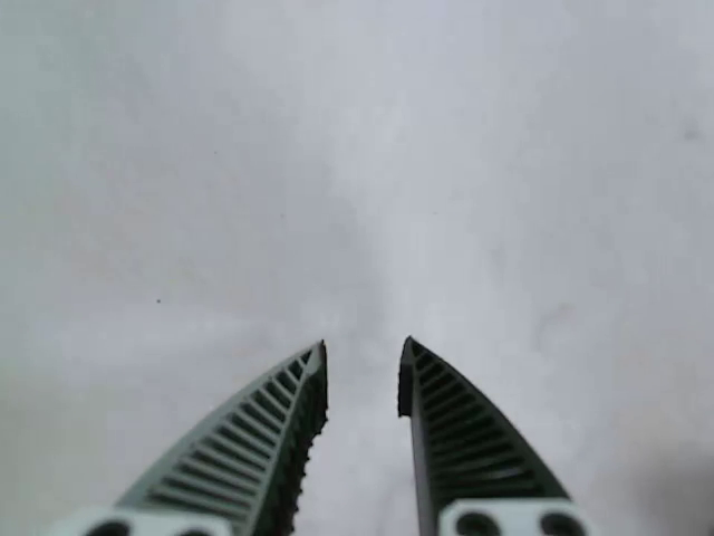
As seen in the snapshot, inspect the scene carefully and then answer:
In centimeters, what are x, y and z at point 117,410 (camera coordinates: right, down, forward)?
(-6.3, 3.7, 13.3)

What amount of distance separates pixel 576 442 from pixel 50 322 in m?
0.145

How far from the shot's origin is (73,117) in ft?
0.401

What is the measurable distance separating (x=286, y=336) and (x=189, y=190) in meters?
0.045

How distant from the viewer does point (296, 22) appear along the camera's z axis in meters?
0.122

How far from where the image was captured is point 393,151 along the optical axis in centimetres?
12.8

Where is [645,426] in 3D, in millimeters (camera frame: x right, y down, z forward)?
(81, 44, 143)

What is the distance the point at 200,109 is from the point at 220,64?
0.012 metres

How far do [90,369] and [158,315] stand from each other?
0.075 feet

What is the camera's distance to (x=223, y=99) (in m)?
0.124

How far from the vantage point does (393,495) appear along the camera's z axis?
141 mm

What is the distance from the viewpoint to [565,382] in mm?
139

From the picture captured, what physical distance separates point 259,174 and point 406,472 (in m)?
0.090

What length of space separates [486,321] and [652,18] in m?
0.087

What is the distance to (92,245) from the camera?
127 mm

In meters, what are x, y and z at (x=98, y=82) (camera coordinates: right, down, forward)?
(-0.062, -0.045, 0.121)

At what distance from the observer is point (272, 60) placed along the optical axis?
123mm

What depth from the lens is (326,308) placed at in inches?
5.21
